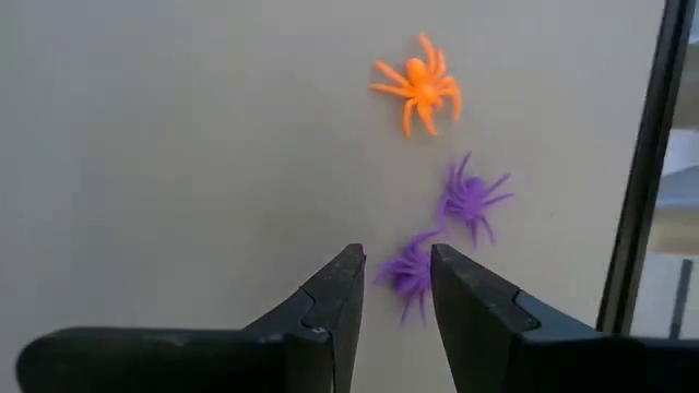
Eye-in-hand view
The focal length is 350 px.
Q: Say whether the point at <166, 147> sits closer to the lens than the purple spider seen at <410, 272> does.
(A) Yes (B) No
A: A
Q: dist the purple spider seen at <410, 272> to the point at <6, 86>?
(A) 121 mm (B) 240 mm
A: A
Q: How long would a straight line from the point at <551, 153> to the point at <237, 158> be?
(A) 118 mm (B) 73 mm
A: A
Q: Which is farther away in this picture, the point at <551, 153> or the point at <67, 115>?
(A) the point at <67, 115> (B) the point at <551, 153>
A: B
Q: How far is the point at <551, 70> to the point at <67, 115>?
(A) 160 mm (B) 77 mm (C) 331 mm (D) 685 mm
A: A
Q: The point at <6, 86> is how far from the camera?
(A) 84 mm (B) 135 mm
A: A
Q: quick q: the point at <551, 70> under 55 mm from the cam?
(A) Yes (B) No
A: B
